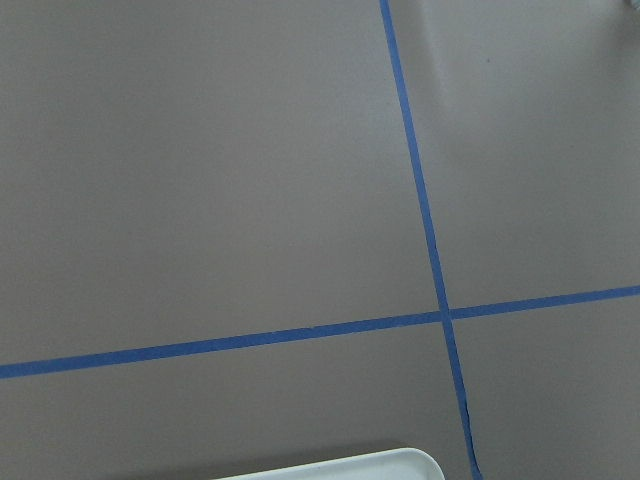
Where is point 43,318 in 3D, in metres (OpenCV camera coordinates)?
(-0.218, 0.060, 0.366)

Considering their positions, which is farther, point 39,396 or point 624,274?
point 624,274

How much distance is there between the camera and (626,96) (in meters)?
0.580

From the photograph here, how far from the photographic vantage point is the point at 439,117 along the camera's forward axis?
0.504 metres

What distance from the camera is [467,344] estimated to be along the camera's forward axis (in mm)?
445

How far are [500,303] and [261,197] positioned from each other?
25.8 centimetres

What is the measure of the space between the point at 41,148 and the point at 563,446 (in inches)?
21.51

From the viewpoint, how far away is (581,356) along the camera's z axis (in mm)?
470

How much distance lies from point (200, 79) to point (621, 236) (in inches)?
19.05

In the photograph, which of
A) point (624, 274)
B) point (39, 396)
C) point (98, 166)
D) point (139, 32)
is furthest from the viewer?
point (624, 274)

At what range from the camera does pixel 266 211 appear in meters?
0.431

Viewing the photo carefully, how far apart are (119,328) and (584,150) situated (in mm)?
528

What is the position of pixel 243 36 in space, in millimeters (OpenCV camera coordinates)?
(-78, -210, 472)

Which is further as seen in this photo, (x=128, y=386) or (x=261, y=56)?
(x=261, y=56)

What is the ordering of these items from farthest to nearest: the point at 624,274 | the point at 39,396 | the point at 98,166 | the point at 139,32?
the point at 624,274, the point at 139,32, the point at 98,166, the point at 39,396

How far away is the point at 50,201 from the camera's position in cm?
38.9

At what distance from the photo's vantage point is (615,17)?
61.3 centimetres

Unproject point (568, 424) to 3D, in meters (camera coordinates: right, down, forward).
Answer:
(0.239, 0.175, 0.447)

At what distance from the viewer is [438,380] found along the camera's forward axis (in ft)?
1.406

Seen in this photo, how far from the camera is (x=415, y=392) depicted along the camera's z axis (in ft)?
1.380

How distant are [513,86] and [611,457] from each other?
40.5 cm

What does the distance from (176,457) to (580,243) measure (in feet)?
1.483
